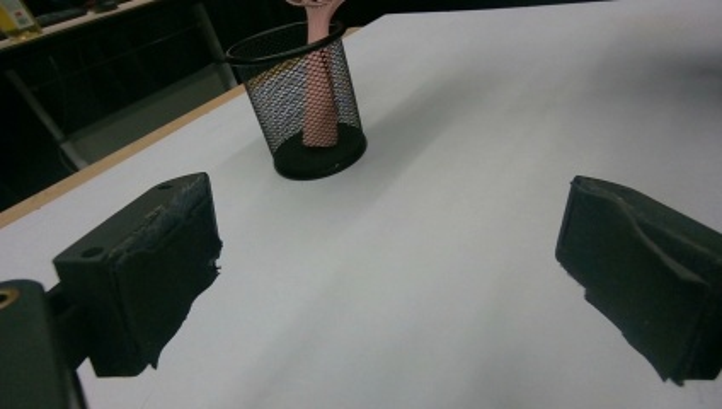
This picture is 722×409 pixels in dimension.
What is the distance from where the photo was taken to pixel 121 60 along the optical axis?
5.133 feet

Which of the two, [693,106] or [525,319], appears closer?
[525,319]

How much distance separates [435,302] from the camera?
0.613 feet

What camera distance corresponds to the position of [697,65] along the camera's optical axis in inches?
12.57

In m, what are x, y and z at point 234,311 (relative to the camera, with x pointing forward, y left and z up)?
(0.208, 0.072, -0.060)

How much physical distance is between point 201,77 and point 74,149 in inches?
26.24

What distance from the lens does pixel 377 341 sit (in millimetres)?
176

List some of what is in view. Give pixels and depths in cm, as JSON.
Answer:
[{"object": "cup", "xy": [305, 103], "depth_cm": 26.2}]

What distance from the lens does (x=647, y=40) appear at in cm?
37.9

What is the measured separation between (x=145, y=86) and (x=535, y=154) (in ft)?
6.012

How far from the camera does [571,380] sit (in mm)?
145

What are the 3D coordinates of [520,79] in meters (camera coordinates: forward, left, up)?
(0.367, -0.159, 0.125)

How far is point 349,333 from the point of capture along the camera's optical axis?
0.183 metres

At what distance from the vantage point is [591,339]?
6.16 inches

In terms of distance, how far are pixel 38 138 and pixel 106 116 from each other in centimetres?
26.3

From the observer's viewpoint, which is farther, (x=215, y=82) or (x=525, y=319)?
(x=215, y=82)

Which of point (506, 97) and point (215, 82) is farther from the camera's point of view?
point (215, 82)

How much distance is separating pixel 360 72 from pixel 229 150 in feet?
0.665
